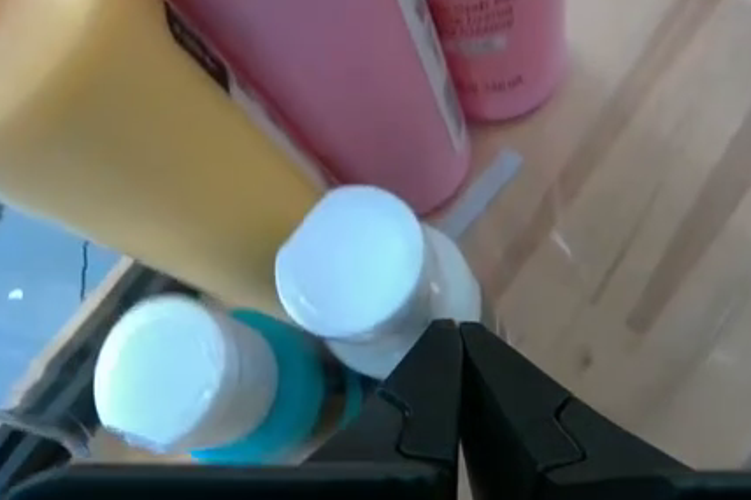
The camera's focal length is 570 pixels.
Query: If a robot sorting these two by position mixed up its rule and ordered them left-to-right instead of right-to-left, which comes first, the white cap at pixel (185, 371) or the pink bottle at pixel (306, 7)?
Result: The white cap
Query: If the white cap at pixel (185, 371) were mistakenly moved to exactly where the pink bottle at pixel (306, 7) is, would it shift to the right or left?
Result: Right
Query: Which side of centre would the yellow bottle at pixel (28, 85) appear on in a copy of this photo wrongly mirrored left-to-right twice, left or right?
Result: Left
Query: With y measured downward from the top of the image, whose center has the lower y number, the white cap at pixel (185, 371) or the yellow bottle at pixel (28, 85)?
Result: The yellow bottle
